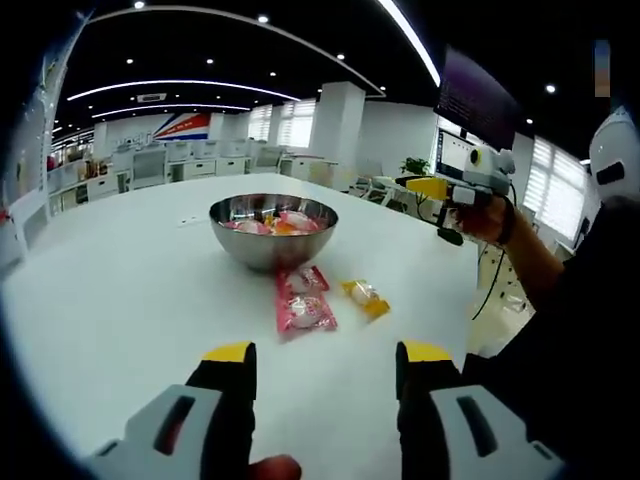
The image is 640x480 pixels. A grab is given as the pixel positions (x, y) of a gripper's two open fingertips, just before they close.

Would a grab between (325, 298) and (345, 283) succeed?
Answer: No

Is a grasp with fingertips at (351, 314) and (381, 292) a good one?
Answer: Yes

